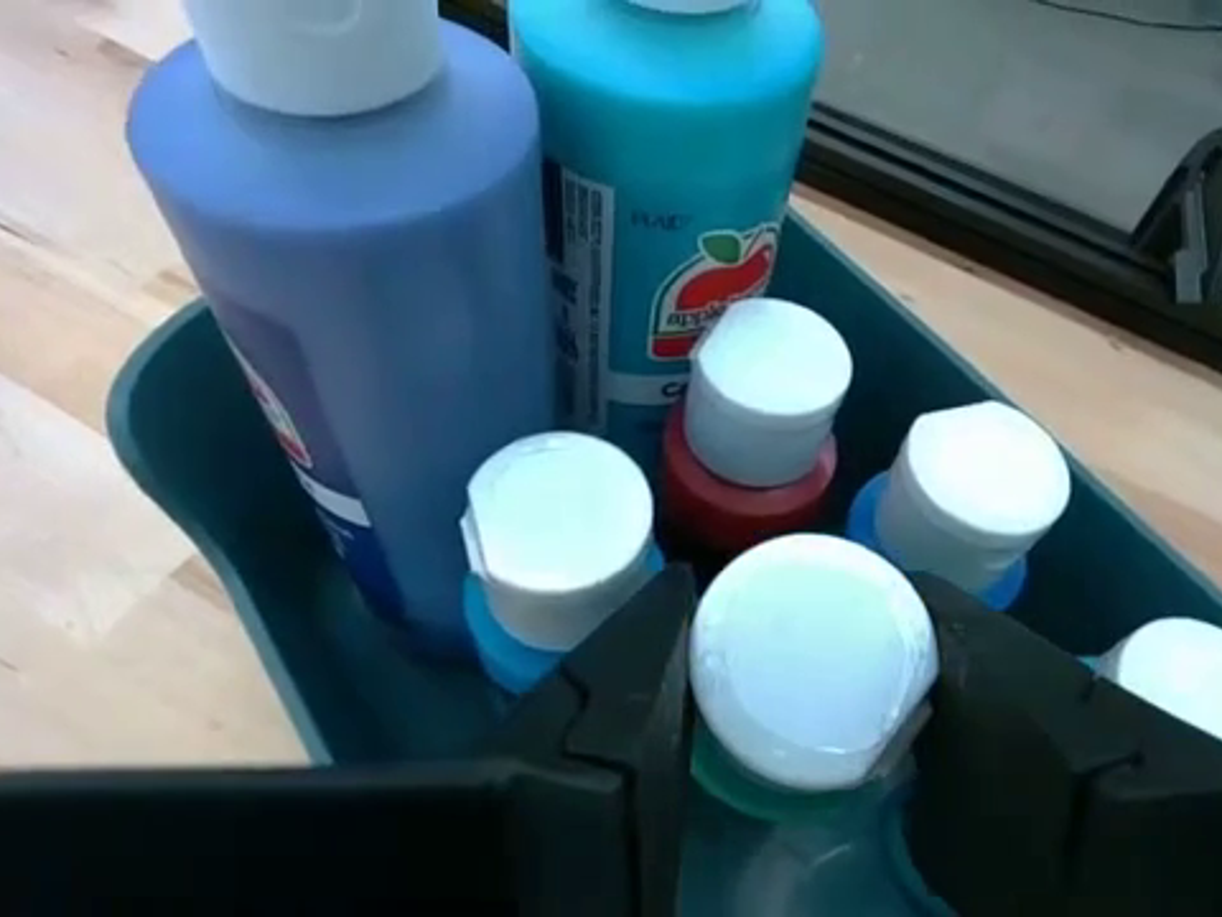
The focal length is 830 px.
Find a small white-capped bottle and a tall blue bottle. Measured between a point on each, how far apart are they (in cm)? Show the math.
Small white-capped bottle: pixel (963, 505), depth ~ 12.5 cm
Tall blue bottle: pixel (334, 123), depth ~ 9.6 cm
Offset across the image ~ 9.4 cm
Depth offset = 12.5 - 9.6 = 2.9 cm
Distance = sqrt(offset across the image**2 + depth offset**2) = sqrt(9.4**2 + 2.9**2) = 9.8 cm
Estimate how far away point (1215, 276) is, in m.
0.288
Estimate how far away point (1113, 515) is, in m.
0.156
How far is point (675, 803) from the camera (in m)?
0.079
